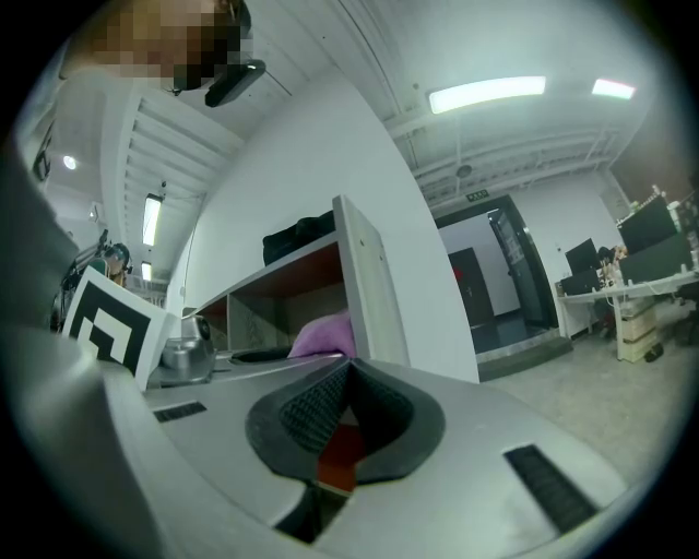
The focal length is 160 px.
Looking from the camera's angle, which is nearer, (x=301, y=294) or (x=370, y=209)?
(x=370, y=209)

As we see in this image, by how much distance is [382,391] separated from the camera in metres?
0.07

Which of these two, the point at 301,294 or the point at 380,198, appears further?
the point at 301,294

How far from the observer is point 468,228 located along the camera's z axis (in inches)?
111.71

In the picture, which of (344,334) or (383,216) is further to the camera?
(383,216)

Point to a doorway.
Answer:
[508,273]

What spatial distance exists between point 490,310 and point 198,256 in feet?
13.67

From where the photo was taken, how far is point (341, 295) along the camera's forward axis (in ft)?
0.99

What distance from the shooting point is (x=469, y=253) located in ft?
9.22

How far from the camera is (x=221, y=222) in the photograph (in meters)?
0.83

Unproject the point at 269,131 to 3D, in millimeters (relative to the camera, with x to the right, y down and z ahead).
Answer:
(-532, -950, 816)

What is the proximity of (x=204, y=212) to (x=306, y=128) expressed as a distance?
58.55 inches

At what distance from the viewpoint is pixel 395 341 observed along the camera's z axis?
0.632 feet

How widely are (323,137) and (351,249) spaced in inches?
21.37

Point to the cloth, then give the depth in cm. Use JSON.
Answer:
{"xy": [323, 333], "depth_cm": 12.6}

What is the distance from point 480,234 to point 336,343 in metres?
3.77

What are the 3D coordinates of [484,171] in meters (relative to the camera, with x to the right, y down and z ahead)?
(2.063, -1.582, 1.850)

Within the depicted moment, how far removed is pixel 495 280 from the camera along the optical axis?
2.49 m

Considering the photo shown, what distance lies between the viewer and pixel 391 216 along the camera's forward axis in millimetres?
283
